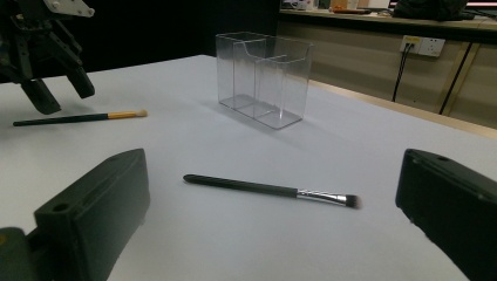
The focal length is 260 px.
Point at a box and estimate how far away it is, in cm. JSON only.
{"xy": [264, 61], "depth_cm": 29.9}
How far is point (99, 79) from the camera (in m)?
0.49
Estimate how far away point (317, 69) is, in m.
1.61
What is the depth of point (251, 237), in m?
0.18
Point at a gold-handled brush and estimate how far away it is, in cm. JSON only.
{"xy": [124, 114], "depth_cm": 34.1}
